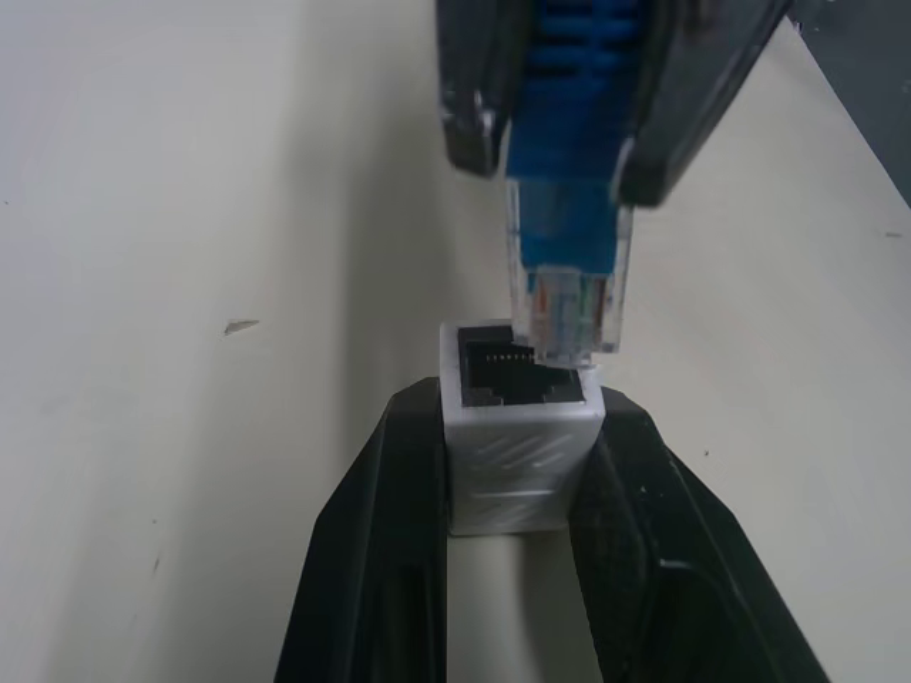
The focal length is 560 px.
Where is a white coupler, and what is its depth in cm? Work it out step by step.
Position in the image: (518, 431)
Endpoints: (444, 431), (602, 422)
Apparent size = √((602 − 444)² + (431 − 422)²) = 158 px
True size ≈ 2.0 cm
Depth = focal length × true size ÷ apparent size = 560 × 2.0 ÷ 158 = 7.1 cm
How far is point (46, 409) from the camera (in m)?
0.11
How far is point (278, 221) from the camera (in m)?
0.15
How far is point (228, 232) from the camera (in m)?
0.14
